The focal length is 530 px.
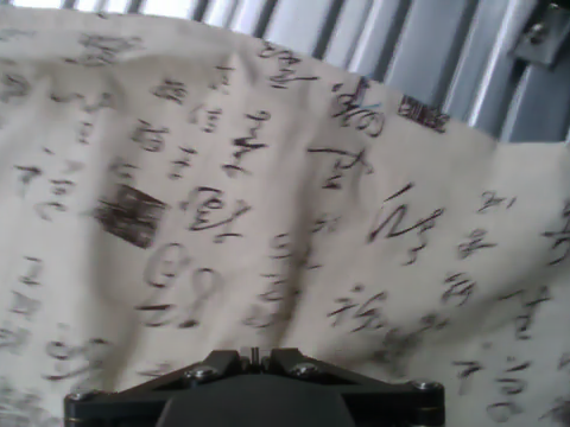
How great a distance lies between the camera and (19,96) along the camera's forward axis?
323mm

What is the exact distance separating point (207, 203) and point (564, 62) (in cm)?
24.2

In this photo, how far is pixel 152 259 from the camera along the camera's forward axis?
1.048 feet

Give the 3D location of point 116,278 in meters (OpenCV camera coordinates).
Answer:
(-0.100, 0.039, 0.316)

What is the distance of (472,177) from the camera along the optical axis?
33.0 cm

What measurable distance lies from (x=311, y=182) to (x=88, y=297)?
149mm

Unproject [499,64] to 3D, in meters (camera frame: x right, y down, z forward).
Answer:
(0.135, -0.094, 0.345)

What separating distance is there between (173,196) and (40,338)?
0.372ft

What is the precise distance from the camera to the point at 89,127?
0.323 m

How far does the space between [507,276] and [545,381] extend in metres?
0.064

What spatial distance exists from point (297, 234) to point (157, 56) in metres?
0.136

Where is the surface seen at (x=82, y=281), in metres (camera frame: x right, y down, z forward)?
(-0.120, 0.040, 0.315)

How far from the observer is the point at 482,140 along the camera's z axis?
0.333 metres

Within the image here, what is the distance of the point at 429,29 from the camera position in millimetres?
346

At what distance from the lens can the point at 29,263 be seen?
314mm

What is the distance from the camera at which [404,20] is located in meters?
0.346

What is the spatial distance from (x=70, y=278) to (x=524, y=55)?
1.015 ft

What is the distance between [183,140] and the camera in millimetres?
327
